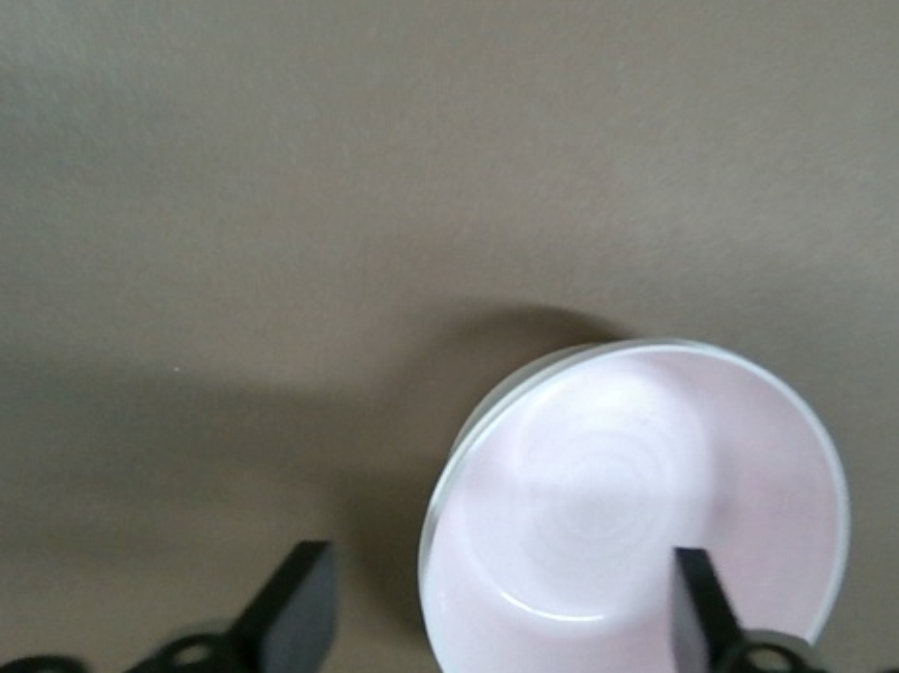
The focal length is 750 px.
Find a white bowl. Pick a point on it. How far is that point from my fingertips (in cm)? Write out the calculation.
Where the fingertips would meet: at (502, 605), depth ≈ 16.4 cm
White bowl: at (617, 453), depth ≈ 22.0 cm
Ahead = object depth - fingertip depth = 22.0 - 16.4 = 5.6 cm
Right of the fingertips ≈ 3.0 cm
Down from the fingertips ≈ -2.4 cm
Distance = √(ahead² + right² + down²) = √(5.6² + 3.0² + (-2.4)²) = 6.8 cm
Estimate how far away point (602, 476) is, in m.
0.22
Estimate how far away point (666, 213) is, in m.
0.23
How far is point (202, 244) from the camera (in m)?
0.20
